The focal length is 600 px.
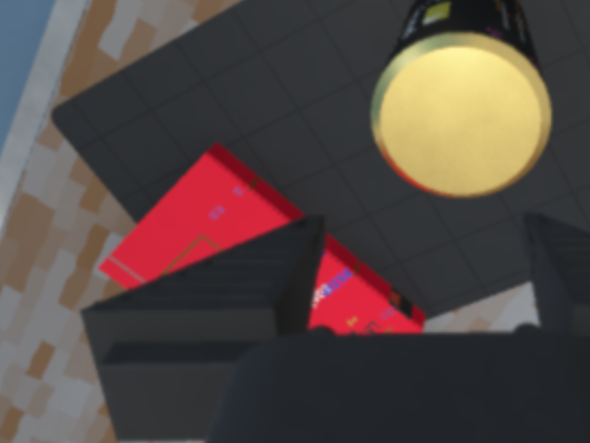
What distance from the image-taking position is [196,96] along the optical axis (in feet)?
1.214

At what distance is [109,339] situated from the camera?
0.395ft

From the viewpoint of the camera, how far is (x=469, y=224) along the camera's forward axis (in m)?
0.368

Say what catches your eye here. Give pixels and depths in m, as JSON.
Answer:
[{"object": "can", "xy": [463, 92], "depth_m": 0.199}]

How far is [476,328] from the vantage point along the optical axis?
41.4cm

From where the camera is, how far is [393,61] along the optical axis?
8.01 inches

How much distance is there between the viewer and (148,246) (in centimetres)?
42.3
